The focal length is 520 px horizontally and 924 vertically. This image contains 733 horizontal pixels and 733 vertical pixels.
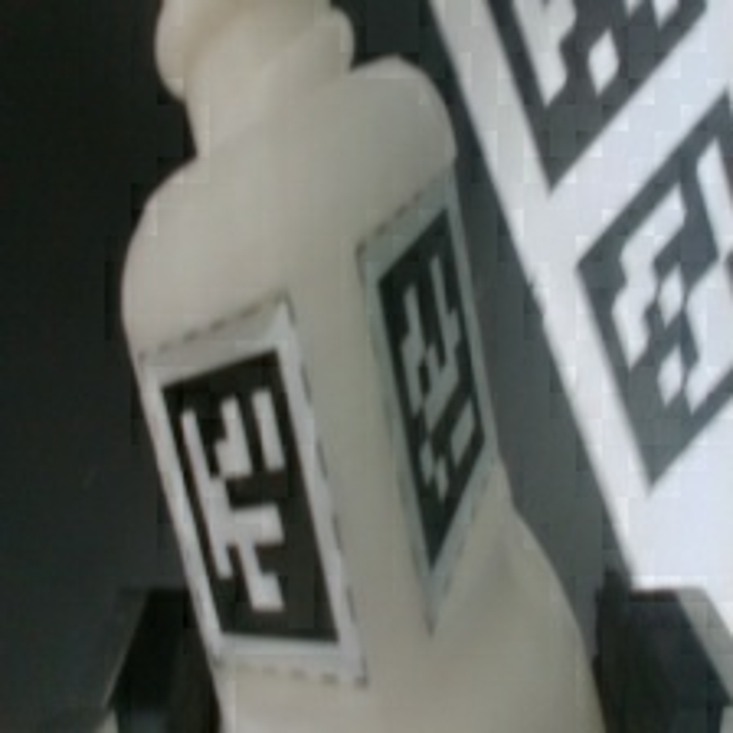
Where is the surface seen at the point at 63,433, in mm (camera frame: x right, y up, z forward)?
(-80, -11, 135)

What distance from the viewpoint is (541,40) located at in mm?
129

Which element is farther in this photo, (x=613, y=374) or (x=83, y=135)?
(x=613, y=374)

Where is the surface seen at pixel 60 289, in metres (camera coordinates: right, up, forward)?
(-0.077, 0.010, 0.129)

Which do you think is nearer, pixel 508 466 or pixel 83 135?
pixel 83 135

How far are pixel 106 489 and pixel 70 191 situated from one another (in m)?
0.044

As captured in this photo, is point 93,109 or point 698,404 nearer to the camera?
point 93,109

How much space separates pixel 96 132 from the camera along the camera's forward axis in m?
0.124

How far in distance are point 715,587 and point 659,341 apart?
5.1cm

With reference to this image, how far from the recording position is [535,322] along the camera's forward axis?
141 millimetres

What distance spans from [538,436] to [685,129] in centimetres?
5.9

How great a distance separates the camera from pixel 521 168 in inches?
5.28

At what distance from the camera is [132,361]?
13.3 centimetres

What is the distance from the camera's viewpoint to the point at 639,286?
0.142 meters

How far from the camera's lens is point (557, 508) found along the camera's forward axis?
5.94 inches

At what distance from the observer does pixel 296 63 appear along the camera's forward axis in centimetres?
6.3

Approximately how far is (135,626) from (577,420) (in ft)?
0.385

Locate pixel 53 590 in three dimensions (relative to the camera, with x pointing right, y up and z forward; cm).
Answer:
(-8.6, -3.5, 14.1)

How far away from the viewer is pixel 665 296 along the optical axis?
143 millimetres

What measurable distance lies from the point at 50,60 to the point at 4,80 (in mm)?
11
